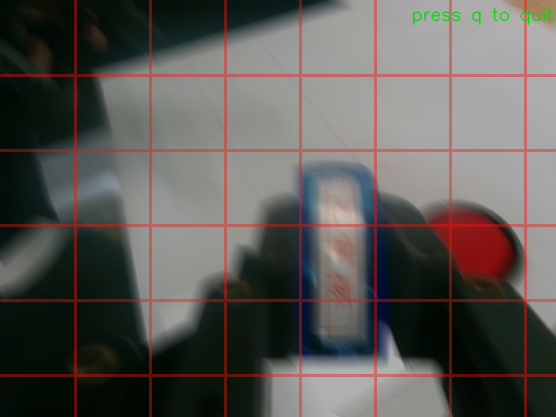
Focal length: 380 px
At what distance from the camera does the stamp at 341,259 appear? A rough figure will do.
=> 9cm
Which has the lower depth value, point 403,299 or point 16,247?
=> Point 403,299
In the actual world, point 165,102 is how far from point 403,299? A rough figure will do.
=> 40cm
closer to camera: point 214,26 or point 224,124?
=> Point 224,124
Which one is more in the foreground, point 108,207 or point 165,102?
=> Point 165,102
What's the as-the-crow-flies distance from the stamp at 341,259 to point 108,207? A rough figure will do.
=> 131cm
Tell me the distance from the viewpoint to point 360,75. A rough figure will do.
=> 40cm
